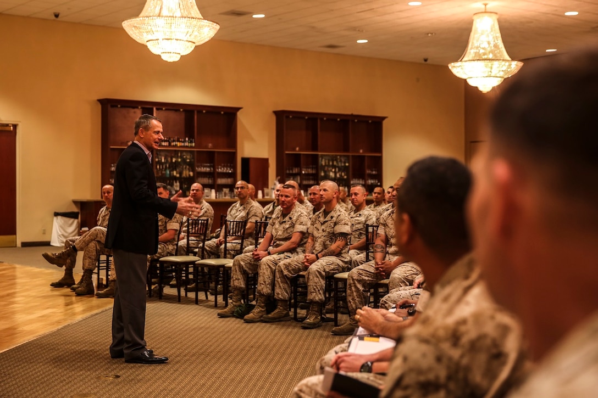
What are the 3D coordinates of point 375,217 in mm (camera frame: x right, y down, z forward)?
(835, 204, 7453)

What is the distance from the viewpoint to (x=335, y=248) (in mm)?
6488

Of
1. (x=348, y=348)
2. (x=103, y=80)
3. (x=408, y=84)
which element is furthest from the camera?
(x=408, y=84)

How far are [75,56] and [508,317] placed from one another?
1293cm

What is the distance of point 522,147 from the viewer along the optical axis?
0.57 m

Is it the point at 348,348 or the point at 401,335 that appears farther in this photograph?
the point at 348,348

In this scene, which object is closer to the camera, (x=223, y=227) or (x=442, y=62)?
(x=223, y=227)

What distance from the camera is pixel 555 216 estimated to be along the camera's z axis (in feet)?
1.80

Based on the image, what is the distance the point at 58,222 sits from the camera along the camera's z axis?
42.0 ft

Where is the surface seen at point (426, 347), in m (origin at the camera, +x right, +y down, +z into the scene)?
(0.21, 0.25, 1.13)

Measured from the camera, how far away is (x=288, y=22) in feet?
41.9

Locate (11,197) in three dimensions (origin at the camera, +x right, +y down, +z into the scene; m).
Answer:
(-5.37, -0.03, 12.78)

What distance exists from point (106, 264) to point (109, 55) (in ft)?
20.9

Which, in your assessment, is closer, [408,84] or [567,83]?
[567,83]

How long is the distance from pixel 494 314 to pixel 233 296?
5989 mm

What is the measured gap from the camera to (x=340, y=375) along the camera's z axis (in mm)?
1840

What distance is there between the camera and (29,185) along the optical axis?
1276cm

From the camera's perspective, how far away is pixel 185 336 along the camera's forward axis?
5.86 metres

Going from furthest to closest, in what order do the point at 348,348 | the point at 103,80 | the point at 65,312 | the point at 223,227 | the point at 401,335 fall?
the point at 103,80, the point at 223,227, the point at 65,312, the point at 348,348, the point at 401,335

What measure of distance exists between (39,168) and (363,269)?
8.72 m

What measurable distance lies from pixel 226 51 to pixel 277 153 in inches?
97.5

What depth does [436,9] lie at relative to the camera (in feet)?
38.4

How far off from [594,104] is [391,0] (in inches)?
437
